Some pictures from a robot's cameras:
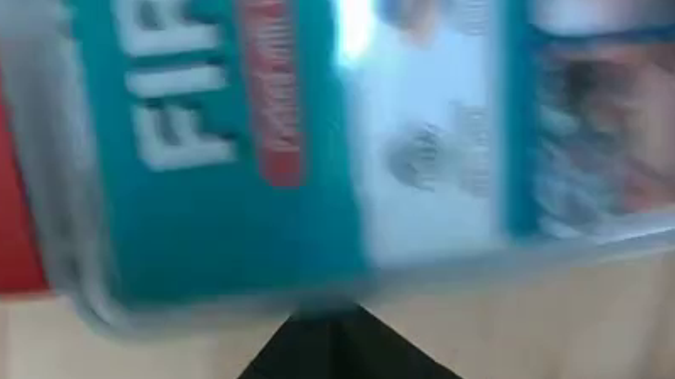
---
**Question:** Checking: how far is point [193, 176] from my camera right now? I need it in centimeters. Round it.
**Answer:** Approx. 7 cm.

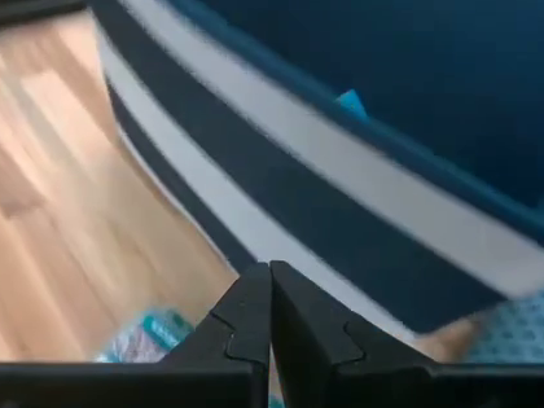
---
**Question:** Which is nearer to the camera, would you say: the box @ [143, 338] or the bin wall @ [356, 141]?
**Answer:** The bin wall.

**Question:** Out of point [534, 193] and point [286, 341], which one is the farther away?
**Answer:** Point [534, 193].

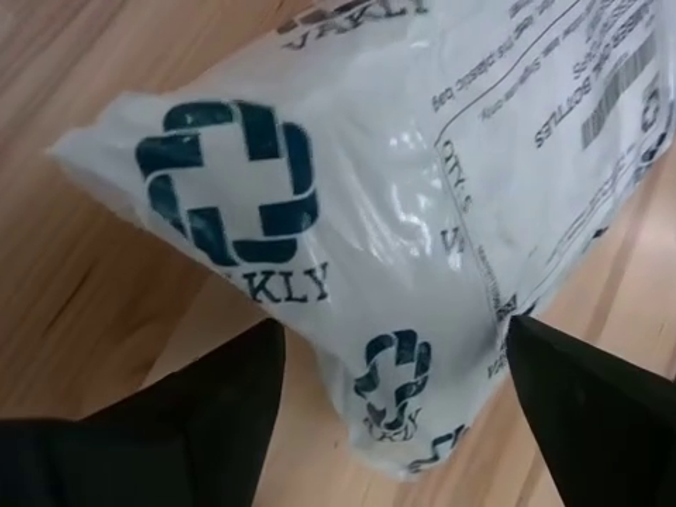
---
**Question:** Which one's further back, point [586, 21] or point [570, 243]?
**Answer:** Point [570, 243].

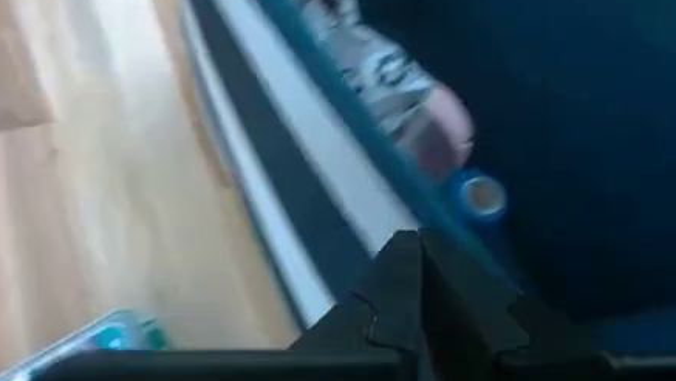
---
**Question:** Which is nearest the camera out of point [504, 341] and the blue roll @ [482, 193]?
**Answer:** Point [504, 341].

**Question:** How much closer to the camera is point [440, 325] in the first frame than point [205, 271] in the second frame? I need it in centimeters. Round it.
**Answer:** 25 cm.

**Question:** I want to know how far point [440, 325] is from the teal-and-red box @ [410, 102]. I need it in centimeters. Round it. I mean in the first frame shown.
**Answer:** Approx. 8 cm.

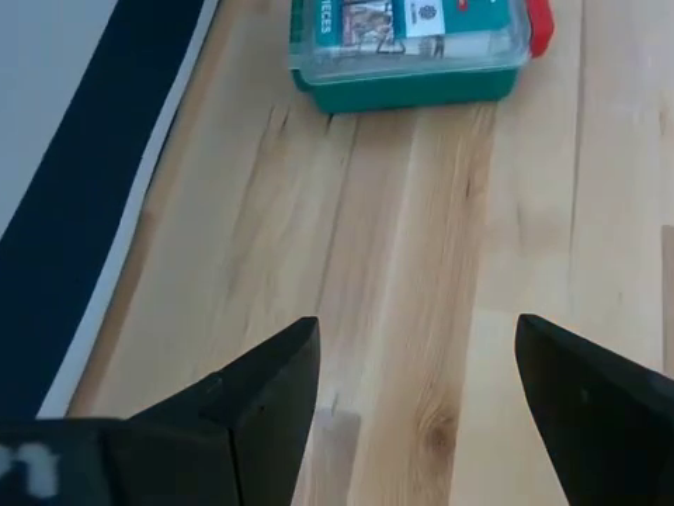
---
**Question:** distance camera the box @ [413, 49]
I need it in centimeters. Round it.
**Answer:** Approx. 23 cm.

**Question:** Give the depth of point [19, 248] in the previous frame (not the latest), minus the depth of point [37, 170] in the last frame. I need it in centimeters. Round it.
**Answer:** 15 cm.

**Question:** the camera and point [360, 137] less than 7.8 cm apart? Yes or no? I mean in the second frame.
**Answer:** No.

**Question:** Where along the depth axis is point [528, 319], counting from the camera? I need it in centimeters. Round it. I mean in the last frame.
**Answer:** Approx. 10 cm.

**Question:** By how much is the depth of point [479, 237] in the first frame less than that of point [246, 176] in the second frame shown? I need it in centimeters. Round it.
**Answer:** 17 cm.

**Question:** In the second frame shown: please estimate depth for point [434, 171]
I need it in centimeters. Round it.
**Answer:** Approx. 16 cm.

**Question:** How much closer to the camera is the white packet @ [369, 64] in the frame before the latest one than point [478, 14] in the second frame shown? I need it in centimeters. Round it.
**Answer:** 6 cm.

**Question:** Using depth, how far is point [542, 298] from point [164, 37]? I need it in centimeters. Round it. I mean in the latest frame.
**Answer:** Approx. 24 cm.

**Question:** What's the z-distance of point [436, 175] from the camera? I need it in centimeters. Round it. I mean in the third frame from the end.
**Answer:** Approx. 8 cm.

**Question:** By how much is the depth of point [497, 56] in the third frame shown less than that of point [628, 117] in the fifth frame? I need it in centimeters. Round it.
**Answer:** 16 cm.

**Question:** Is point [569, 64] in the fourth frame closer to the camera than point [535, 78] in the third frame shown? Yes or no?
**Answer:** No.

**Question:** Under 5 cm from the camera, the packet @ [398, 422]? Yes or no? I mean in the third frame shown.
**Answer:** No.

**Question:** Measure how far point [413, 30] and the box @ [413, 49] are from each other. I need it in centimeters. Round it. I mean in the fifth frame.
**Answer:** Approx. 1 cm.

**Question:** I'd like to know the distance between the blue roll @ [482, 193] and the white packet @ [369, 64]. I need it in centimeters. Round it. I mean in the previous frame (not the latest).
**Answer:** Approx. 13 cm.

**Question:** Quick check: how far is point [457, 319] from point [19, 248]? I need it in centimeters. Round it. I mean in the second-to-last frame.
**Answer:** Approx. 34 cm.

